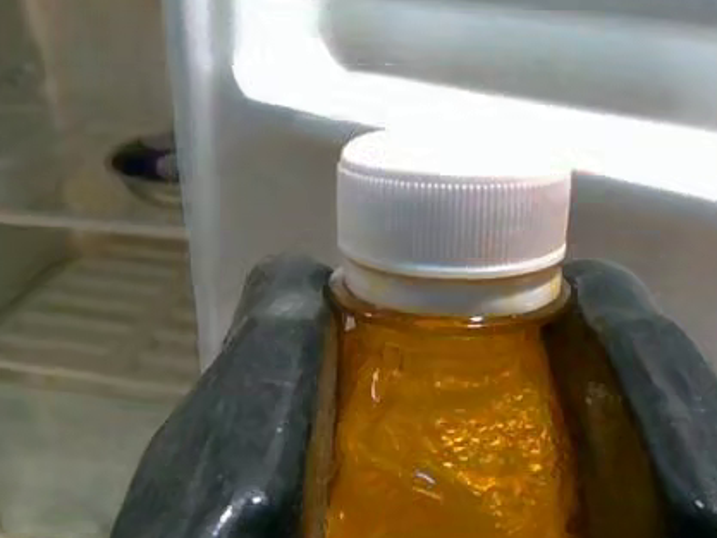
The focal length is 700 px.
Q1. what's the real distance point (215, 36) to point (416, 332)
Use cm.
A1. Estimated: 18.6 cm.

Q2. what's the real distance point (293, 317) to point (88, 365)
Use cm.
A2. Estimated: 64.0 cm.

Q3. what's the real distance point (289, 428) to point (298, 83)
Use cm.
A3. Estimated: 18.5 cm.

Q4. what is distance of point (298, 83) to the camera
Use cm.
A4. Around 23.0 cm.

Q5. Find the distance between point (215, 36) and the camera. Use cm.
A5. Point (215, 36) sits about 23.4 cm away.

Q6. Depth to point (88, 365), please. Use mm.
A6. 660 mm or so.

